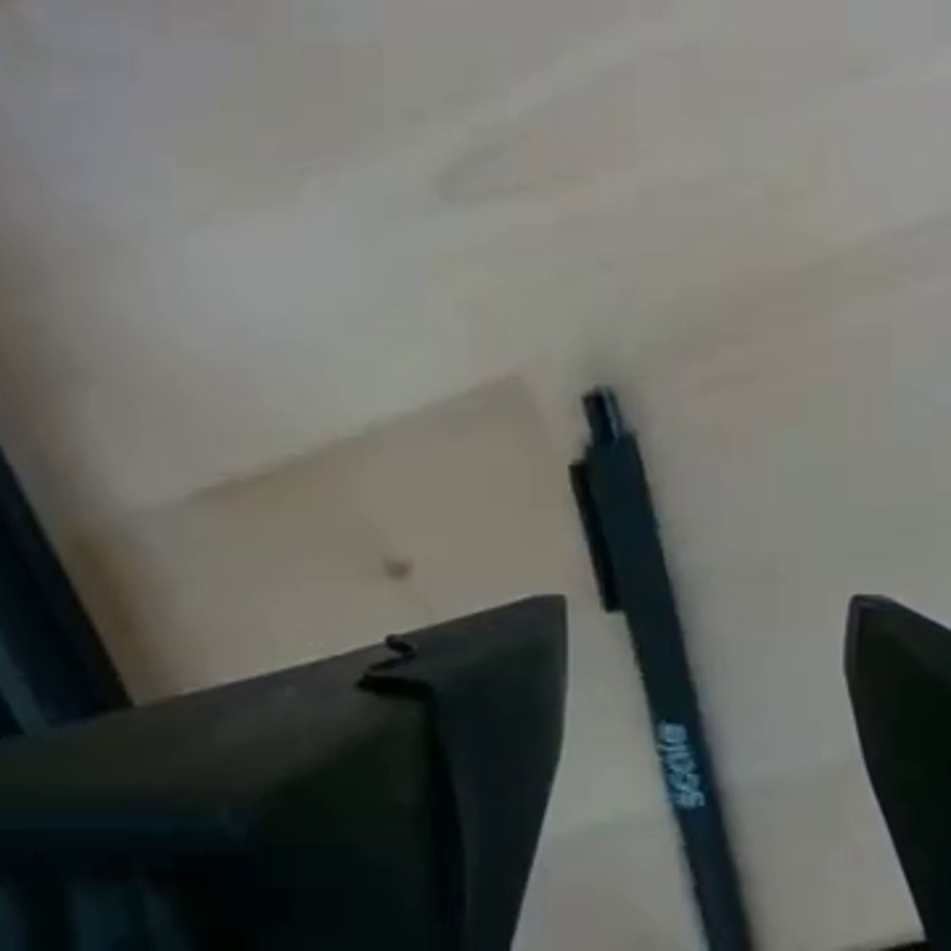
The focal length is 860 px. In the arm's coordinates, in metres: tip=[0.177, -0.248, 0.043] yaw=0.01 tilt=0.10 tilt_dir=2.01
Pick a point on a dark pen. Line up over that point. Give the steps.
Dark pen: pixel (648, 635)
Where the gripper would land: (669, 516)
Gap right in the picture ≈ -0.004 m
Gap up in the picture ≈ -0.023 m
Picture right, in the arm's axes = (cos(yaw), sin(yaw)) = (cos(0.01), sin(0.01)) = (1.000, 0.010)
Picture up, in the arm's axes = (-sin(yaw), cos(yaw)) = (-0.010, 1.000)
Move = gap right · picture right + gap up · picture up = -0.004 · (1.000, 0.010) + (-0.023) · (-0.010, 1.000) = (-0.004, -0.023) m
Goal = tip + move = (0.177, -0.248) + (-0.004, -0.023) = (0.173, -0.271) m
Length of the move = √((-0.004)² + (-0.023)²) = 0.023 m
Lined up already (within 0.02 m)? 0.023 ≥ 0.02, so no
